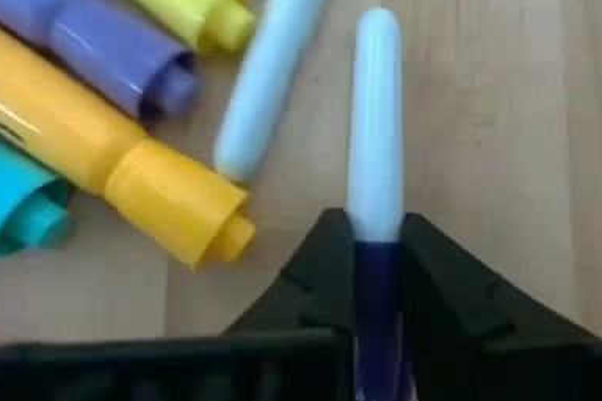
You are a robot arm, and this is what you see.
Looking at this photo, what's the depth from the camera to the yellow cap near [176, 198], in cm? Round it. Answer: The yellow cap near [176, 198] sits about 10 cm away.
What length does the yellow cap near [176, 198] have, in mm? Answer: It's about 30 mm long.
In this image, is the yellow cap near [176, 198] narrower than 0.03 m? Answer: yep
